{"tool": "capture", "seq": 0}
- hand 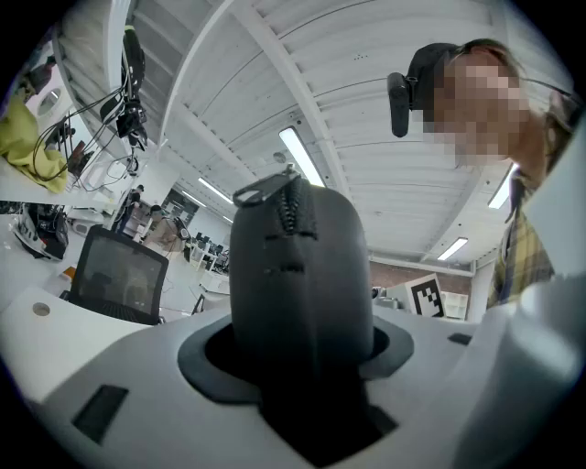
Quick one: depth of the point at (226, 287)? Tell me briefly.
Around 320 centimetres.
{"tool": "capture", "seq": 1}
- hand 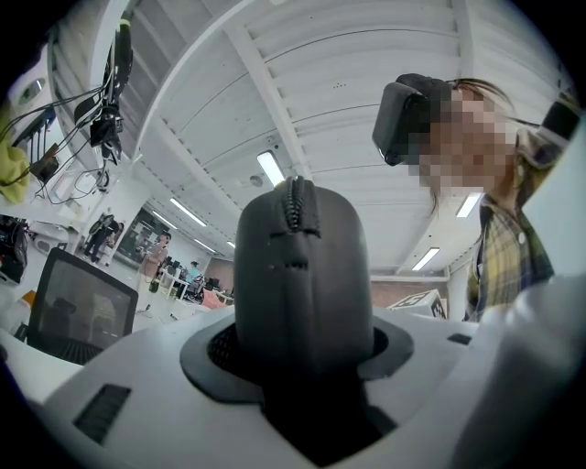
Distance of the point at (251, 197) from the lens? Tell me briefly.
Depth: 294 centimetres.
